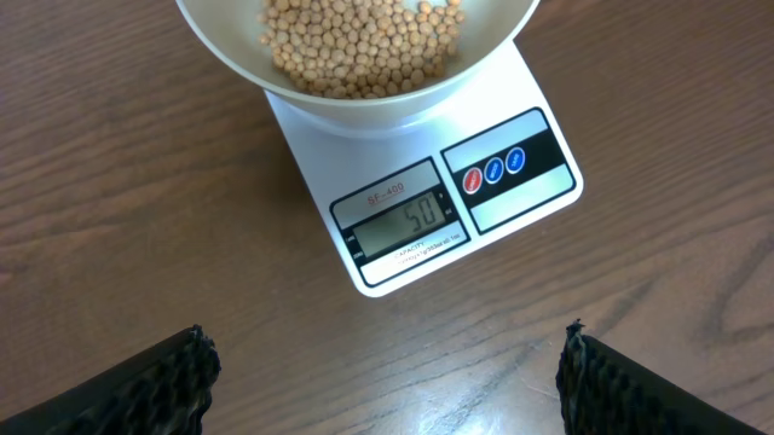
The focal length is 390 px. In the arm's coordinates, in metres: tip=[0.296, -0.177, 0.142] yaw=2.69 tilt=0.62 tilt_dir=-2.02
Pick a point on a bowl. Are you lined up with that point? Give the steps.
Bowl: pixel (362, 73)
Where the gripper would land if it went straight down: (388, 312)
Error right in the picture ~ -0.015 m
Error up in the picture ~ 0.132 m
Picture right, in the arm's axes = (cos(yaw), sin(yaw)) = (cos(2.69), sin(2.69)) = (-0.900, 0.436)
Picture up, in the arm's axes = (-sin(yaw), cos(yaw)) = (-0.436, -0.900)
Move = error right * picture right + error up * picture up = -0.015 * (-0.900, 0.436) + 0.132 * (-0.436, -0.900) = (-0.044, -0.125) m
Goal = tip + move = (0.296, -0.177) + (-0.044, -0.125) = (0.252, -0.302) m
Length of the move = sqrt((-0.044)**2 + (-0.125)**2) = 0.133 m
Lined up (within 0.02 m)? 0.133 >= 0.02, so no
